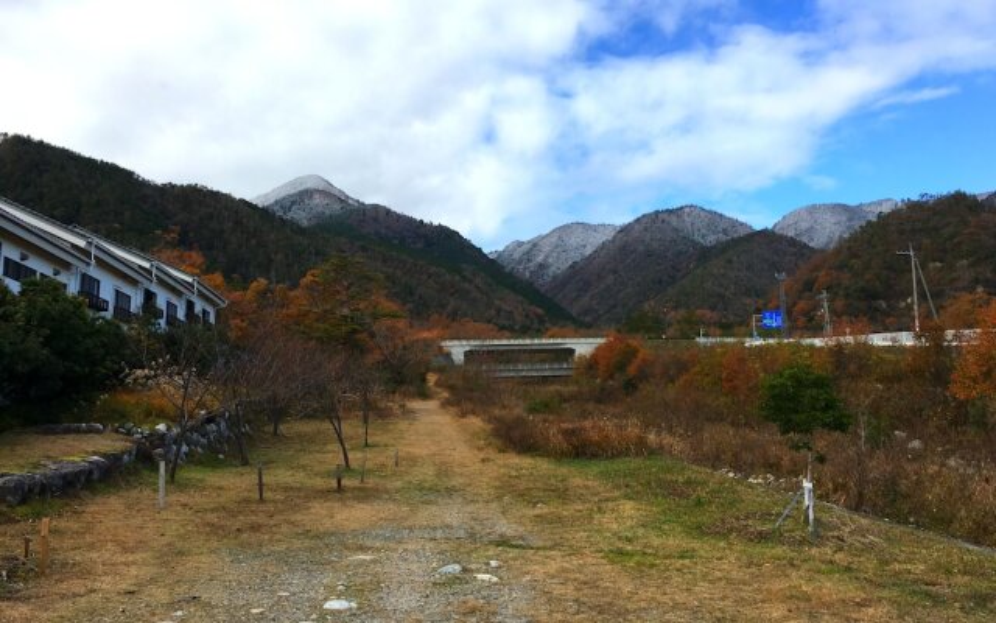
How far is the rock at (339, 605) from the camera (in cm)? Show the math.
Endpoints: (323, 605), (356, 605)
Physical size ≈ 29.4 cm
Size in the image = 356 - 323 = 33 px
Focal length ≈ 750 px
Depth = focal length × physical size / size in the image = 750 × 29.4 / 33 = 668.2 cm
